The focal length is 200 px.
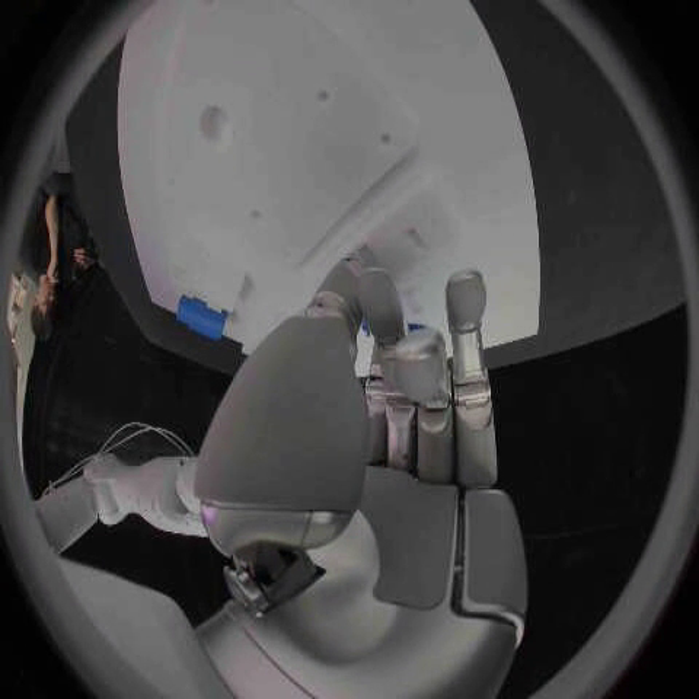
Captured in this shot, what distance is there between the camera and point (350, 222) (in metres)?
0.11

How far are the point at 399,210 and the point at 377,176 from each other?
0.067 feet

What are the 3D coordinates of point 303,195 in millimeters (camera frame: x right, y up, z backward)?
(-26, 66, -90)

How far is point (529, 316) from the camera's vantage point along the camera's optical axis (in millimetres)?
161

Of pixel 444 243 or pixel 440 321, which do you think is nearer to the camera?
pixel 444 243

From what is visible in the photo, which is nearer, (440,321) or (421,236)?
(421,236)

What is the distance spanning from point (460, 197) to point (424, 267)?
0.152 feet

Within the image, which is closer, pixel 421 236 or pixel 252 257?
pixel 421 236

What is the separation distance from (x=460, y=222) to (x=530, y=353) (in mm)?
289

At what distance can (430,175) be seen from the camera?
8.0 centimetres

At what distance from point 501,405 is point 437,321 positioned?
255mm

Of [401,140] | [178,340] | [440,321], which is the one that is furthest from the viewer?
[178,340]

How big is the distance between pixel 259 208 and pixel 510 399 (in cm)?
42.5

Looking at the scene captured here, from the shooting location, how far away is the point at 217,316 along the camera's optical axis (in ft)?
0.60

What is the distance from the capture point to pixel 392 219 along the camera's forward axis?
99 millimetres

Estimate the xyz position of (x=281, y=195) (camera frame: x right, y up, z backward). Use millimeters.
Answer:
(-39, 67, -90)

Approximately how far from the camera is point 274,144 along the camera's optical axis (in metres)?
0.07

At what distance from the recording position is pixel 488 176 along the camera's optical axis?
0.07 m

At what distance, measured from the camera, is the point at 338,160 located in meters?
0.07

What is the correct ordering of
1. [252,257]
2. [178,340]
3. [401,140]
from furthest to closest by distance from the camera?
[178,340] > [252,257] > [401,140]

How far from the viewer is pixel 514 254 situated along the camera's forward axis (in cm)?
10.6

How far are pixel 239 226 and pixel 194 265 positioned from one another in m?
0.07

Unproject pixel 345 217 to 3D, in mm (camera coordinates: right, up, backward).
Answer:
(-5, 64, -108)
